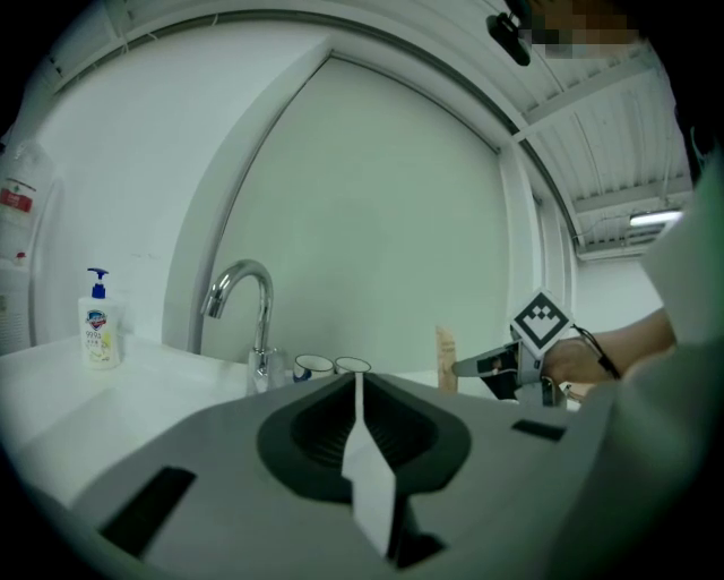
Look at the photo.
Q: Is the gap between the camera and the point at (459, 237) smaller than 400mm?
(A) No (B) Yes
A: (A)
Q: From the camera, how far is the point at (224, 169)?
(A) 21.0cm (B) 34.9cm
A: (B)
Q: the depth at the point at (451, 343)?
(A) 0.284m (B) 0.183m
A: (A)
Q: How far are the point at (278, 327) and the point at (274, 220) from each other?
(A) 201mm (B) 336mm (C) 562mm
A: (B)
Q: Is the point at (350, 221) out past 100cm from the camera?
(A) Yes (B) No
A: (B)
